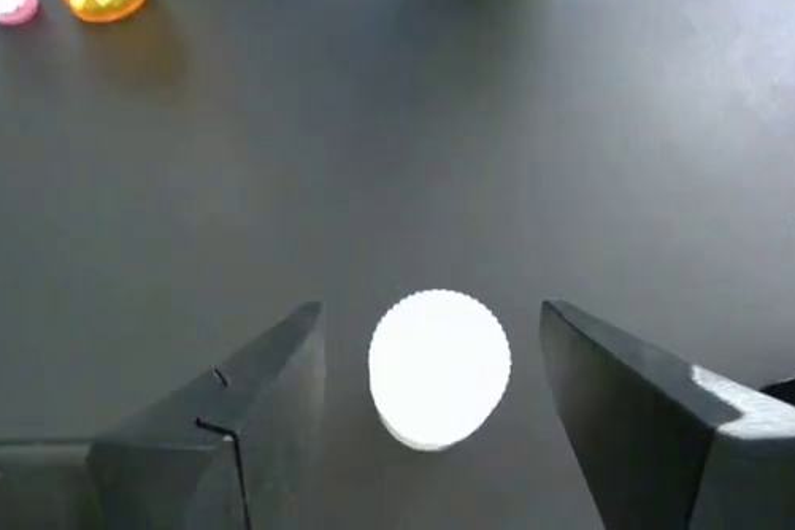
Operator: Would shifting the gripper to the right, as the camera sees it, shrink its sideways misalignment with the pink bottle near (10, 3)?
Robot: no
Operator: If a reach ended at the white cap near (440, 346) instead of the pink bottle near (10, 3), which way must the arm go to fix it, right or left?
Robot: left
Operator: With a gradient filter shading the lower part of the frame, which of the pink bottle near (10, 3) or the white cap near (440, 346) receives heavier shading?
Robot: the white cap
